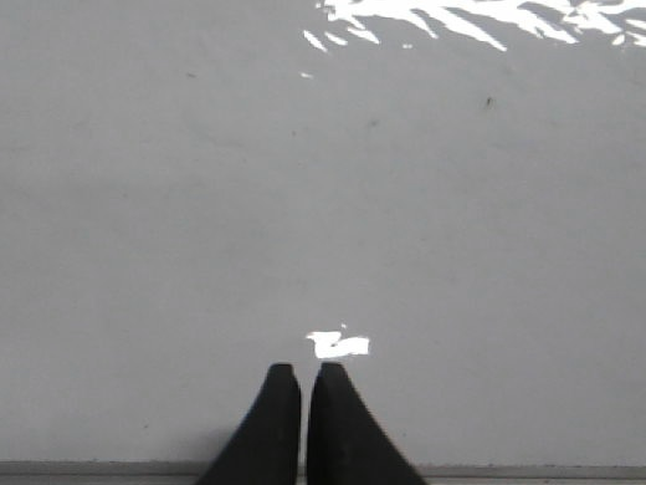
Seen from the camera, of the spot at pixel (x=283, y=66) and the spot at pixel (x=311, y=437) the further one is the spot at pixel (x=283, y=66).
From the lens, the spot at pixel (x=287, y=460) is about 8 centimetres away.
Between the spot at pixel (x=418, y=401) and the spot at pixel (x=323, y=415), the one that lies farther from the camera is the spot at pixel (x=418, y=401).
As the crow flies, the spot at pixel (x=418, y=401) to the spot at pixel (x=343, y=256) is 4 centimetres.
